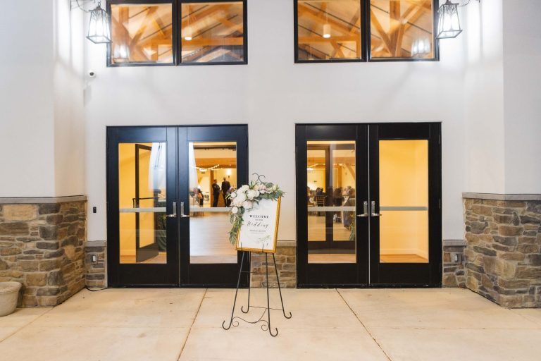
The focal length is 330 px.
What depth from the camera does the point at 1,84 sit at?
172 inches

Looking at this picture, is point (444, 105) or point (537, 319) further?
point (444, 105)

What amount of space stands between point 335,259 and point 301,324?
147 cm

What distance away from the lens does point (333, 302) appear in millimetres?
4441

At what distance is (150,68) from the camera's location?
16.6 feet

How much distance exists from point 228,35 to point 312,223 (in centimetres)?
315

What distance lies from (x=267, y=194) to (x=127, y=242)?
2.69 meters

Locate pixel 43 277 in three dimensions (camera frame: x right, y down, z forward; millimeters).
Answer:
(-2972, 1267, 4340)

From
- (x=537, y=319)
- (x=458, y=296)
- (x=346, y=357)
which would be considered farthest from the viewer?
(x=458, y=296)

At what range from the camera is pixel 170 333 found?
356cm

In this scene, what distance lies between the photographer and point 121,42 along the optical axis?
5.18 meters

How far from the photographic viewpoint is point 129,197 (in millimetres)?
5102

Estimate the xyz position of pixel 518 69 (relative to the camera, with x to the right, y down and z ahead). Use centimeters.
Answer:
(319, -142, 426)

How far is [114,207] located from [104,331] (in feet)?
6.54

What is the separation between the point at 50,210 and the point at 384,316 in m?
4.44

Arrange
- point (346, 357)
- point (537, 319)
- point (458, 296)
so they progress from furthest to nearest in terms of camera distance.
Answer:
point (458, 296) > point (537, 319) > point (346, 357)

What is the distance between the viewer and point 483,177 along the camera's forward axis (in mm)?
4617

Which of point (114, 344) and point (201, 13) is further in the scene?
point (201, 13)

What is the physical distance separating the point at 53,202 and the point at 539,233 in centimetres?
627

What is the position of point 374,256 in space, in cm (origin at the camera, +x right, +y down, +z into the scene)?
(157, 114, 500)

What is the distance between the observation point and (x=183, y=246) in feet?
16.5

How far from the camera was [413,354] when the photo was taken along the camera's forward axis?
3125 mm
